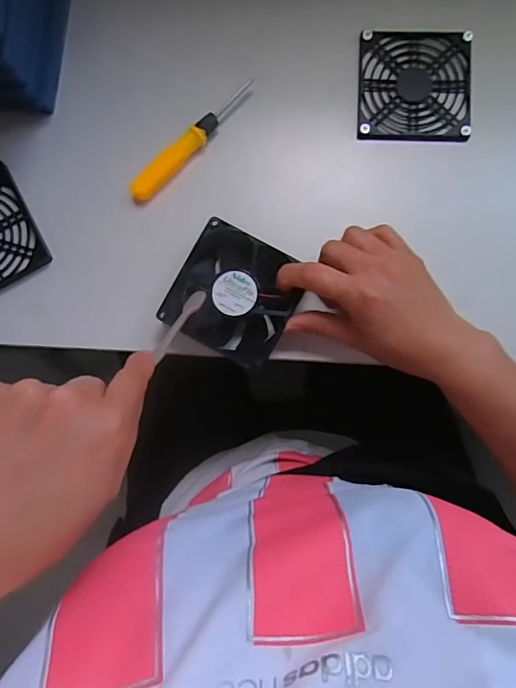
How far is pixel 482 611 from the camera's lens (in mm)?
211

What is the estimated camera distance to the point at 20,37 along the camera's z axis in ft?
1.114

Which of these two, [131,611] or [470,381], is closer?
[131,611]

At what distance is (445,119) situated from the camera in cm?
37.8

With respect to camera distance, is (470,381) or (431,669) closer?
(431,669)

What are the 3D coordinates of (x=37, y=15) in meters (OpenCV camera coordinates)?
(-0.172, -0.256, 0.359)

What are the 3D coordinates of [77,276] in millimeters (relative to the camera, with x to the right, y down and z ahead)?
(-153, -57, 390)

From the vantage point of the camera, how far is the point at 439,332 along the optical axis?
328 mm

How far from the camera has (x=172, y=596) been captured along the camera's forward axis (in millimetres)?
229

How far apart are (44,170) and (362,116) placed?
0.270 metres

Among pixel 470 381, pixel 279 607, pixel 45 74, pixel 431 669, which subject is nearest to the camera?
pixel 431 669

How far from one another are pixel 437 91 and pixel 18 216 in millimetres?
366

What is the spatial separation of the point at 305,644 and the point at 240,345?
0.721 feet

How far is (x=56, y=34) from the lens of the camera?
38.8cm

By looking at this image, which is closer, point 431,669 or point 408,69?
point 431,669

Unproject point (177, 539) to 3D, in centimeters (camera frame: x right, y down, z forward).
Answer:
(-4.5, 11.0, 25.9)

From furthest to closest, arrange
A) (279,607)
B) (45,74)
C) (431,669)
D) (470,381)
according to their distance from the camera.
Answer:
(45,74) → (470,381) → (279,607) → (431,669)

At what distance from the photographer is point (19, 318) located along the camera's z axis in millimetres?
385

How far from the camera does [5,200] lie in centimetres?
39.5

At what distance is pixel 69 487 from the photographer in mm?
212

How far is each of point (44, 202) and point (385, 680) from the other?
399 millimetres

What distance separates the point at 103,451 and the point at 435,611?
0.172m

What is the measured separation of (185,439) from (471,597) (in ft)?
1.442
